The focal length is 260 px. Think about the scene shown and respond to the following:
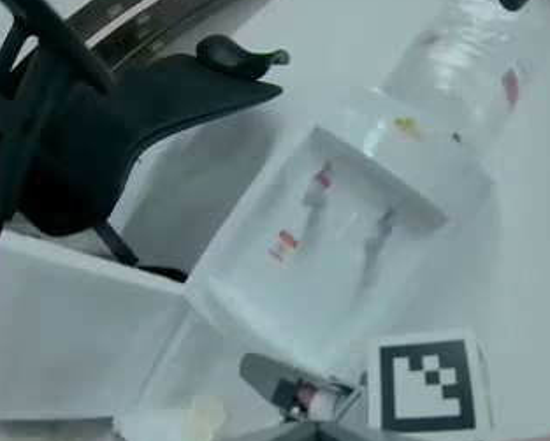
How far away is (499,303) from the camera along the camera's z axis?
1.936 feet

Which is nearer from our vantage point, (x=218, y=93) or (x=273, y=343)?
(x=273, y=343)

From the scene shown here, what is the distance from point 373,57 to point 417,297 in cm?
87.1

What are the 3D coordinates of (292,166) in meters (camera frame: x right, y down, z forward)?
(0.025, -0.081, 0.398)

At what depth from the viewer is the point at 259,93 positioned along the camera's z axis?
0.716m

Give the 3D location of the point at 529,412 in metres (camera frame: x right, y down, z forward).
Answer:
(0.802, 0.547, 0.453)

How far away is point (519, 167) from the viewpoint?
2.177ft

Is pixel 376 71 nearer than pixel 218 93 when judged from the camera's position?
No

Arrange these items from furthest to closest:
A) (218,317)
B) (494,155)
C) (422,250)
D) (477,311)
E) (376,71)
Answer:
(376,71), (494,155), (477,311), (218,317), (422,250)

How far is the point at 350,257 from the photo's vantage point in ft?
1.168

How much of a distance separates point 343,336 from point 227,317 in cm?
17.3

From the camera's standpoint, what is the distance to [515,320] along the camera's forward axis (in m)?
0.558

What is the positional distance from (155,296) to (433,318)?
0.716 meters

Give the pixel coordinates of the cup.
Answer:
[197,415]

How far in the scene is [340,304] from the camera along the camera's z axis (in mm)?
349

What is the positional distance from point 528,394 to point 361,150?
2.941 feet

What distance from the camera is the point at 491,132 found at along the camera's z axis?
1.233 ft

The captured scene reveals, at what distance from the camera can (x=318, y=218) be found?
38.0 cm
